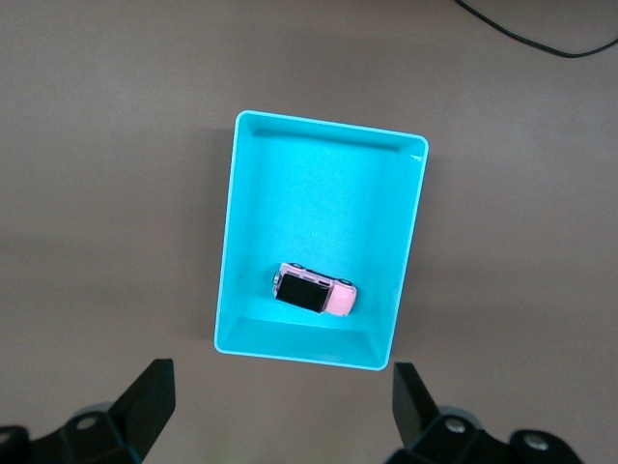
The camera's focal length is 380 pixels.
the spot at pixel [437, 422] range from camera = 11 centimeters
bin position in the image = [318, 175]
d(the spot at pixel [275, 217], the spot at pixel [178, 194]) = 15 centimeters
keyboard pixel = not in view
